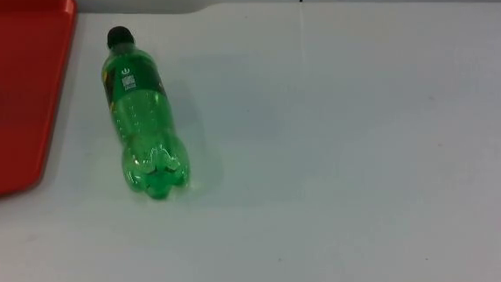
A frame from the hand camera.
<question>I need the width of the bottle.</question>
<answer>It measures about 5.6 centimetres.</answer>
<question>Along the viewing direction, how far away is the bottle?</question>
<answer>I'd estimate 47.6 centimetres.</answer>
